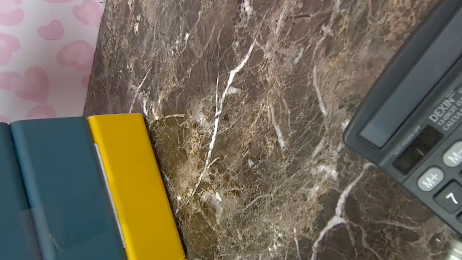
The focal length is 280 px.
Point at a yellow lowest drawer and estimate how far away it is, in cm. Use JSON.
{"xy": [155, 251], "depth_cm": 33.3}
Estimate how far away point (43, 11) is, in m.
0.430
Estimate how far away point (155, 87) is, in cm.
38.7
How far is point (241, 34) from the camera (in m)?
0.291
